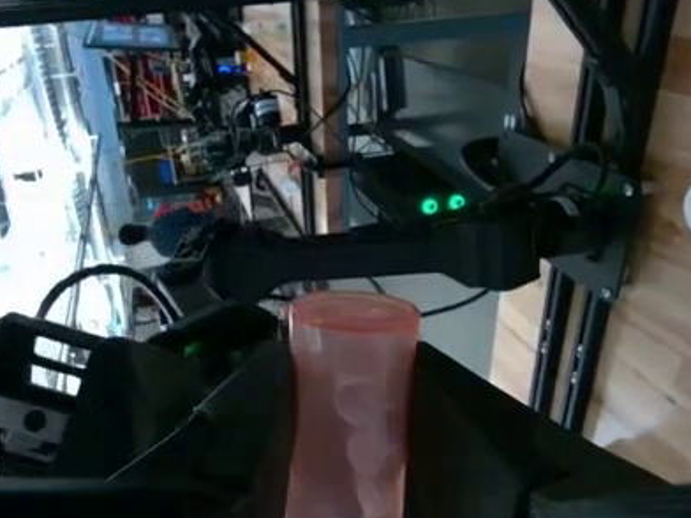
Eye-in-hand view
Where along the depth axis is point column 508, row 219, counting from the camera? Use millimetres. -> 532 millimetres
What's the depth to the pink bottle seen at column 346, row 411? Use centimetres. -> 9.3 centimetres
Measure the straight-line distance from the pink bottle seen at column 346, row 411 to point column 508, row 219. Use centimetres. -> 46.7 centimetres
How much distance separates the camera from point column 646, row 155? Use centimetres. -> 53.5 centimetres
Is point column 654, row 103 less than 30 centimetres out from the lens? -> no
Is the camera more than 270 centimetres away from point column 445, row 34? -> no
